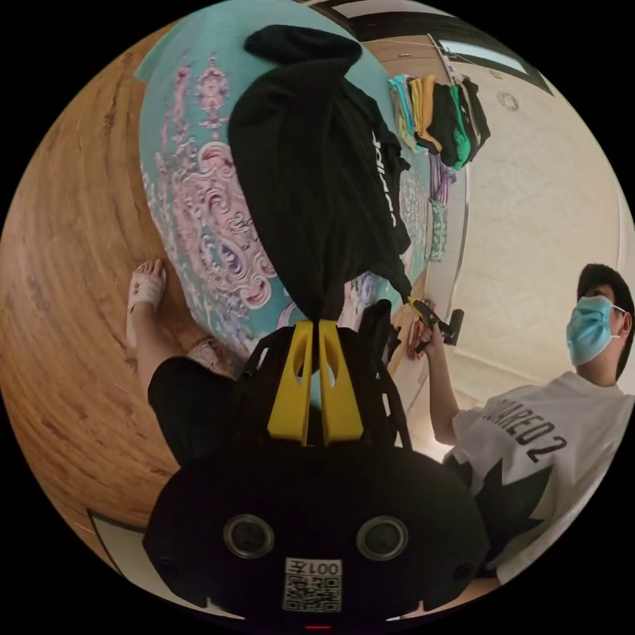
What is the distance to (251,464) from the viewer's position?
0.149 feet

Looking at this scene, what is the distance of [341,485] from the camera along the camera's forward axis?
4.1 cm

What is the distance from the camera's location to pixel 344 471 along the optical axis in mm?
45

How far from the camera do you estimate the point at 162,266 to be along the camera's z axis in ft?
1.22

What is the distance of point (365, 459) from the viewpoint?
4.8 cm

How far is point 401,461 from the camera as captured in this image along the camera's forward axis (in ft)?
0.15

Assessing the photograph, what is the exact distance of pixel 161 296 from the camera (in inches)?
14.86

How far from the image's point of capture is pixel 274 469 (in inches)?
1.75

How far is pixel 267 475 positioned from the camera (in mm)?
43
